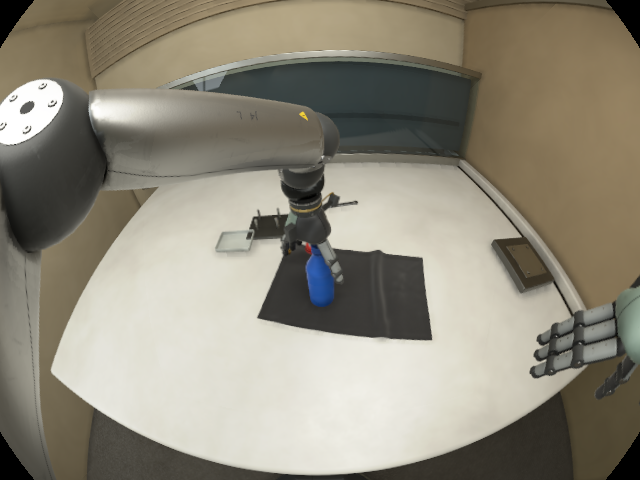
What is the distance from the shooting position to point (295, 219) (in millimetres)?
398

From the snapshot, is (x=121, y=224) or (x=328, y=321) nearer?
(x=328, y=321)

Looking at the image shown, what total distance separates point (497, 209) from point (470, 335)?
0.776m

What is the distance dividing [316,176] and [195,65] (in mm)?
1418

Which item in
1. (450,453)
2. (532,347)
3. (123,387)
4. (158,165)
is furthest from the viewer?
(450,453)

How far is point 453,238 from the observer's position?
0.769 m

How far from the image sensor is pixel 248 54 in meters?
0.969

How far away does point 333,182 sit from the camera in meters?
1.104

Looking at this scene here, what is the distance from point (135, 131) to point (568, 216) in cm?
116.9

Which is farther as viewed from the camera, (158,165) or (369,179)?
(369,179)

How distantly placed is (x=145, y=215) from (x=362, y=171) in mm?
1277

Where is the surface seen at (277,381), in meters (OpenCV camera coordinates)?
(-0.100, 0.333, 0.450)

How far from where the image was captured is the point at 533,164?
66.0 cm

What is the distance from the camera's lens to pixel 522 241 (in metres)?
0.679

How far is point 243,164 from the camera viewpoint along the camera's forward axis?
168 mm

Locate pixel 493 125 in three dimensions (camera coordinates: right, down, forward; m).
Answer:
(0.971, -0.641, 0.878)

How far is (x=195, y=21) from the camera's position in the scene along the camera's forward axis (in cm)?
73.7

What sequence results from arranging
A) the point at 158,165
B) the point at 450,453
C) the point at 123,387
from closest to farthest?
the point at 158,165 < the point at 123,387 < the point at 450,453

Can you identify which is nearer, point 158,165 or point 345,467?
point 158,165

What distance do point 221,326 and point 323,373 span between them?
30.9 cm

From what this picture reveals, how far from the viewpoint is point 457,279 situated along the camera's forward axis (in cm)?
63.0

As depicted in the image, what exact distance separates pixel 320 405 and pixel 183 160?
1.689 feet

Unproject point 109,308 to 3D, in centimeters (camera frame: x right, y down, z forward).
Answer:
(-81.9, 26.7, 57.3)
